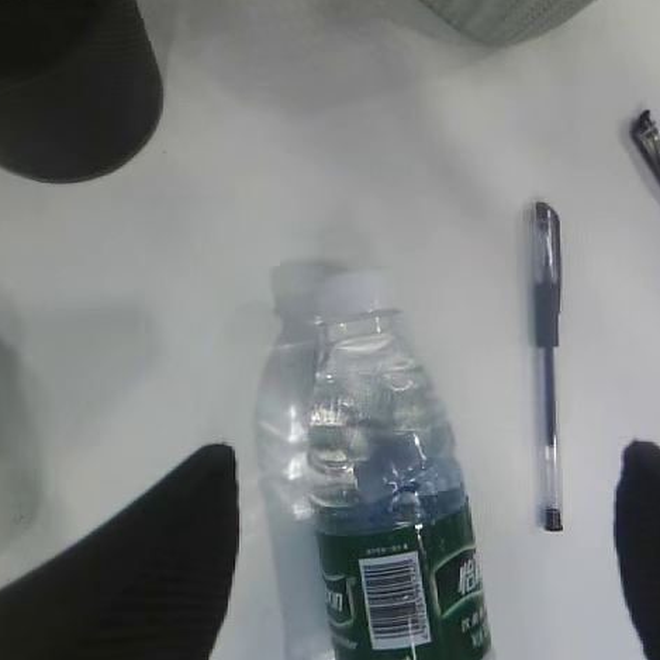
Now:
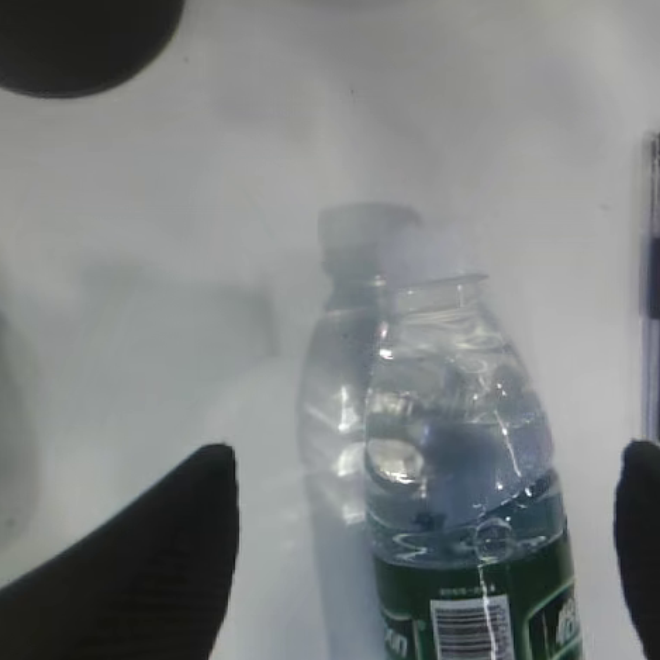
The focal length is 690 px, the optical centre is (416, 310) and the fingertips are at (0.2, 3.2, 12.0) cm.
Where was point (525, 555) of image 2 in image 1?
[431, 520]
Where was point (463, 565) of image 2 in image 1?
[383, 529]
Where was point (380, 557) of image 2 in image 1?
[320, 531]
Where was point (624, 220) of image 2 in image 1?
[511, 271]
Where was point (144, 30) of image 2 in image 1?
[133, 132]
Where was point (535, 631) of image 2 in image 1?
[440, 581]
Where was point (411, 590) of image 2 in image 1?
[344, 553]
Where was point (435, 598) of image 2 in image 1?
[363, 557]
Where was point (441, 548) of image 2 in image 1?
[366, 518]
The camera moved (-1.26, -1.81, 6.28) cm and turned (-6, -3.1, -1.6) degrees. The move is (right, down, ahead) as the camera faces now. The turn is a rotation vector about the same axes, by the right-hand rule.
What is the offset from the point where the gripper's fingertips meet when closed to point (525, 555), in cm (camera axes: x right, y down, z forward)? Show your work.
Match in image 1: (431, 520)
Lens distortion: small
Corrected for the turn = (431, 520) rotated by (6, 3.1, 1.6) degrees = (463, 444)
Shift in y = 444 - 555 = -111 px
Pixels from centre = 444 - 310 = 134 px
Depth = (focal length * move down - pixels from centre * move ahead) / shift = (690 * (-1.81) - 134 * 6.28) / (-111) = (-1248.9 - 841.52) / (-111) = -2090.42 / (-111) = 18.8 cm
Right of the camera = (x - centre x) * depth / focal length = (525 - 416) * 18.8 / 690 = 3.0 cm
Down from the camera = (y - centre y) * depth / focal length = (555 - 310) * 18.8 / 690 = 6.7 cm
From the fingertips = (right, down, depth) - fingertips = (3.0, 6.7, 18.8) - (0.2, 3.2, 12.0) = (2.8, 3.5, 6.8) cm
Would the fingertips close on that exact spot? no
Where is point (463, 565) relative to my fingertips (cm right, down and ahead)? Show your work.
Match in image 1: (383, 529)
Lens distortion: small
Corrected for the turn = (383, 529) rotated by (6, 3.1, 1.6) degrees = (416, 451)
Shift in y = 451 - 565 = -114 px
Pixels from centre = 451 - 310 = 141 px
Depth = (focal length * move down - pixels from centre * move ahead) / shift = (690 * (-1.81) - 141 * 6.28) / (-114) = (-1248.9 - 885.48) / (-114) = -2134.38 / (-114) = 18.7 cm
Right of the camera = (x - centre x) * depth / focal length = (463 - 416) * 18.7 / 690 = 1.3 cm
Down from the camera = (y - centre y) * depth / focal length = (565 - 310) * 18.7 / 690 = 6.9 cm
From the fingertips = (right, down, depth) - fingertips = (1.3, 6.9, 18.7) - (0.2, 3.2, 12.0) = (1.1, 3.7, 6.7) cm
Would the fingertips close on that exact spot? no
